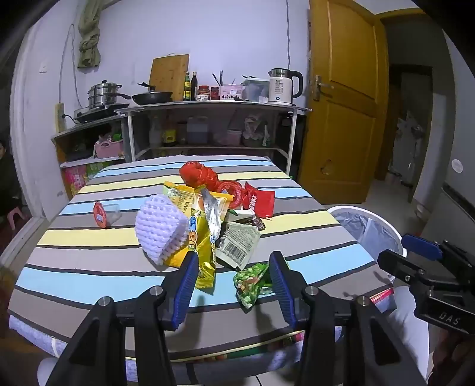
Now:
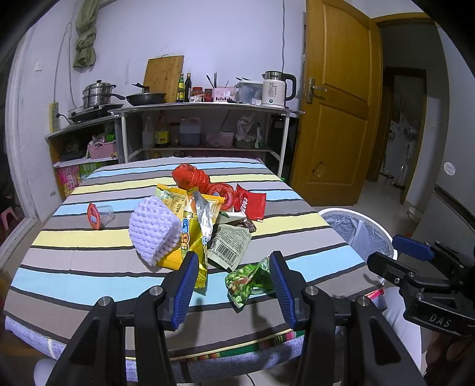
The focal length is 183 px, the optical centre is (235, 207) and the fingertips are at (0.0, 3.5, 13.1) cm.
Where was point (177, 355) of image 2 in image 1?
[184, 356]
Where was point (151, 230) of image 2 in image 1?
[157, 229]
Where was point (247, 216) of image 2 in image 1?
[256, 214]
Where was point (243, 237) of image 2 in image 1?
[252, 235]
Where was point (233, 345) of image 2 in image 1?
[242, 346]
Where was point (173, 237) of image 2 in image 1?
[180, 235]
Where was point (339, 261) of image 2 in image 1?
[349, 260]
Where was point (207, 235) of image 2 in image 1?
[216, 233]
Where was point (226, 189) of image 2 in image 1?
[235, 187]
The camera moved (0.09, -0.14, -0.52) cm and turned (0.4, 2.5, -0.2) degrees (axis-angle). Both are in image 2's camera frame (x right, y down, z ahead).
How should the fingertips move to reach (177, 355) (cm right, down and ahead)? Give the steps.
Same point in image 1: (184, 356)
Lens distortion: too large to triangulate
Depth ≈ 11.4 cm
Right of the camera ≈ -5.0 cm
Down from the camera ≈ 12.8 cm
Offset = (right, down, depth) − fingertips = (-5.0, 12.8, 11.4) − (0.0, 3.5, 13.1) = (-5.0, 9.3, -1.7) cm
Between the fingers? no
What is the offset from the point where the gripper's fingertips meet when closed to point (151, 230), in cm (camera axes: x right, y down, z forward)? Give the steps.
Same point in image 1: (157, 229)
Lens distortion: small
With the camera's turn undone = (157, 229) rotated by (-0.4, -2.5, 0.2) degrees = (147, 230)
Shift in x = 147 − 151 = -4 px, too small to triangulate
Depth ≈ 18.7 cm
Right of the camera ≈ -9.4 cm
Down from the camera ≈ 2.6 cm
Offset = (right, down, depth) − fingertips = (-9.4, 2.6, 18.7) − (0.0, 3.5, 13.1) = (-9.4, -0.9, 5.6) cm
Between the fingers? no
